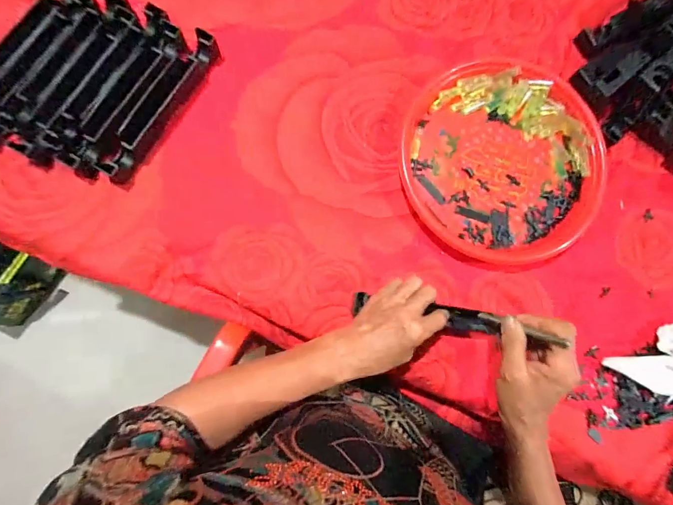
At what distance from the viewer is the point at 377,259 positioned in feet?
1.425

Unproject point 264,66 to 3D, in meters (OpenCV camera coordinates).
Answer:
(-0.087, -0.224, 0.457)

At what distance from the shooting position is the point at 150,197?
42.2 cm

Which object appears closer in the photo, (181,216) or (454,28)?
(181,216)

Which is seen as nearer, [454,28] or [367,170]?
[367,170]

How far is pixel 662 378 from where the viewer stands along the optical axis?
0.410 m

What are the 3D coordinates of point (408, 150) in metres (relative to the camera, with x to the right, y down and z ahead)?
(0.087, -0.122, 0.442)

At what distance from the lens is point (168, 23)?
440mm

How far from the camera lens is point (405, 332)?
1.138ft

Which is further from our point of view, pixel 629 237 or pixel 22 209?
pixel 629 237

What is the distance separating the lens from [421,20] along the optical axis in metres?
0.488

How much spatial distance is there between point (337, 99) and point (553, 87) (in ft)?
0.939

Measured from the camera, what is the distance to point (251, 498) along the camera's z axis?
219 millimetres

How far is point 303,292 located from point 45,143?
31.5 cm

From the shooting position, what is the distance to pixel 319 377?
35.1cm

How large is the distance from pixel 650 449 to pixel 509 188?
0.359 m

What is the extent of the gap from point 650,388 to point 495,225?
265 millimetres

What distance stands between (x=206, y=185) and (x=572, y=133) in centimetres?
46.0

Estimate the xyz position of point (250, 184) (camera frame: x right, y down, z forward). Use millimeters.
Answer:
(-100, -79, 439)

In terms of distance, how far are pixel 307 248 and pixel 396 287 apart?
0.378ft

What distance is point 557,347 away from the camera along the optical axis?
31.8 cm
